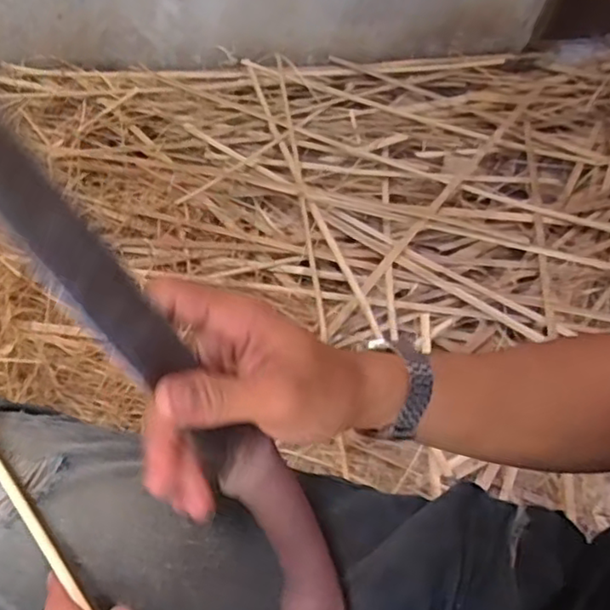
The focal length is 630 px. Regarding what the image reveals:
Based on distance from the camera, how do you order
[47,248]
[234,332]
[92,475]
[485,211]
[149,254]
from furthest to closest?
[485,211], [149,254], [92,475], [234,332], [47,248]

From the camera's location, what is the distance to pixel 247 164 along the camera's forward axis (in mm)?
1085

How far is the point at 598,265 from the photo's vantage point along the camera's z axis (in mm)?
1065

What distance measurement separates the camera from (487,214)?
109.3 cm

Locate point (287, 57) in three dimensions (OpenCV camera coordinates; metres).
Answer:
(-0.037, -0.507, 1.260)

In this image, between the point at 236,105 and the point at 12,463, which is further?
the point at 236,105

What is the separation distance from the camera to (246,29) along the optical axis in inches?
47.58

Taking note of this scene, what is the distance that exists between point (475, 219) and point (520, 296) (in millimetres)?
150

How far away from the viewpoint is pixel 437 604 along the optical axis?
0.440 m

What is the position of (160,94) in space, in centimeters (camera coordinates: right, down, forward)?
(-27.8, -40.7, 116.5)

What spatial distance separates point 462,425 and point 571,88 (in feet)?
4.041

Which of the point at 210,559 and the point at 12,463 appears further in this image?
the point at 210,559

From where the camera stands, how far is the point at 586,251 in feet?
3.586

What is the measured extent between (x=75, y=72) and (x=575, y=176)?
0.975m

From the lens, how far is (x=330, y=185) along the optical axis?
1.116m

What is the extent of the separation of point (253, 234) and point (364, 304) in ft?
0.704

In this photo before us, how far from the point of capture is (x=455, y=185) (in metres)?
1.127

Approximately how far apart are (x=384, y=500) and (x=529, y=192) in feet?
2.744

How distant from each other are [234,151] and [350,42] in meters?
0.378

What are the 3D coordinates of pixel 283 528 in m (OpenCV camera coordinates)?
(-0.013, 0.119, 0.353)

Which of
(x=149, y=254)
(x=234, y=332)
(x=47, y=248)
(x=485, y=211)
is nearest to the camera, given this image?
(x=47, y=248)

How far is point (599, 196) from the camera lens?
1.170m

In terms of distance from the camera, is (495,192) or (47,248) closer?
(47,248)
